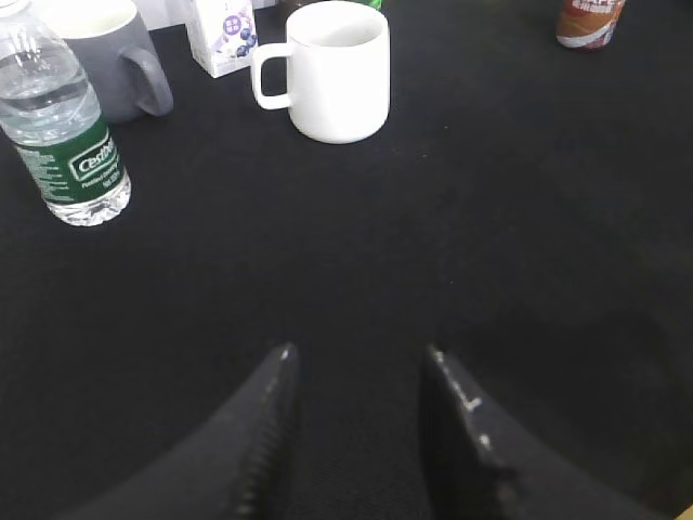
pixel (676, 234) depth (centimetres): 38.4
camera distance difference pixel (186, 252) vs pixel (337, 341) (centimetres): 4.9
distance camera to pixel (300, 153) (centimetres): 44.8
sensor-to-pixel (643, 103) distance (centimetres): 49.8
